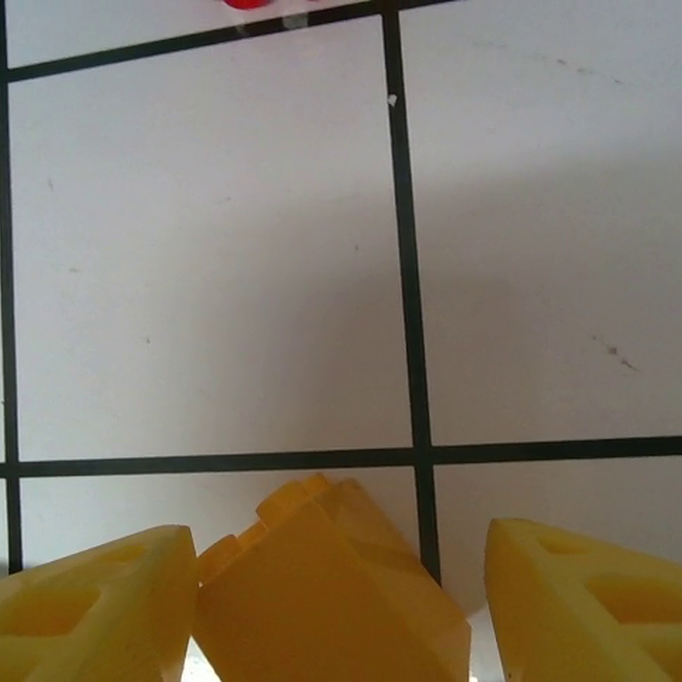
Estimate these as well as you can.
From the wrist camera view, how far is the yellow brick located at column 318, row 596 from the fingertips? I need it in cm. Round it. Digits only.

1

